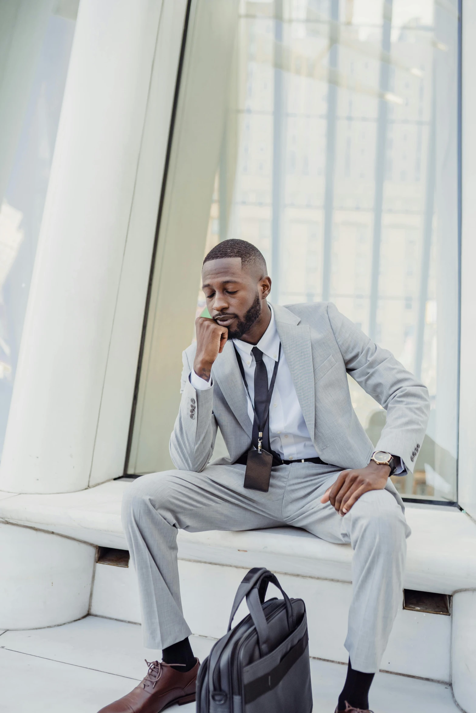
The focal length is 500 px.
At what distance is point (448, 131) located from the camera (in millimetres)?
2555

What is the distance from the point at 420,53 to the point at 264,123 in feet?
2.91

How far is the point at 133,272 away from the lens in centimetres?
250

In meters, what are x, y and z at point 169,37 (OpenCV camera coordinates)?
(-0.37, -1.74, 2.71)

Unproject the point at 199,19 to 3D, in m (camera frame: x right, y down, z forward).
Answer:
(-0.22, -1.97, 2.90)

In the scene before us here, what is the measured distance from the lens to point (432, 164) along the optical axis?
8.44ft

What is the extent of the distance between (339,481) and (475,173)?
5.55 feet

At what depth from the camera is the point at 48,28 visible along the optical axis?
2.92 meters

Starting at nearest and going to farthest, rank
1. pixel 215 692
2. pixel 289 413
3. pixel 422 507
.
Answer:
pixel 215 692 < pixel 289 413 < pixel 422 507

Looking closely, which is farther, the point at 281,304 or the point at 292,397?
the point at 281,304

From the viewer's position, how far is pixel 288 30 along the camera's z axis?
9.30 feet

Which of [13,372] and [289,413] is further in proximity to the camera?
[13,372]

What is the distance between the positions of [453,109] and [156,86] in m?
1.54

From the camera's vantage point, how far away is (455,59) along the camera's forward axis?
2586mm

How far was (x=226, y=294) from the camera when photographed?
1.61 meters

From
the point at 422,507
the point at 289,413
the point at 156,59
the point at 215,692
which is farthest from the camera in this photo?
the point at 156,59

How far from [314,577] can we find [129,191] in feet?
6.13

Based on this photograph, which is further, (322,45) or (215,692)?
(322,45)

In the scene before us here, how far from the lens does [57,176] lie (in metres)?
2.25

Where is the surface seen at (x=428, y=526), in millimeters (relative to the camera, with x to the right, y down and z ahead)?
(688, 617, 1797)

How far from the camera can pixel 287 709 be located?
3.70 ft

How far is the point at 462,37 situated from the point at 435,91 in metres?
0.29

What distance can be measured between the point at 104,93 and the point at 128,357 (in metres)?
1.25
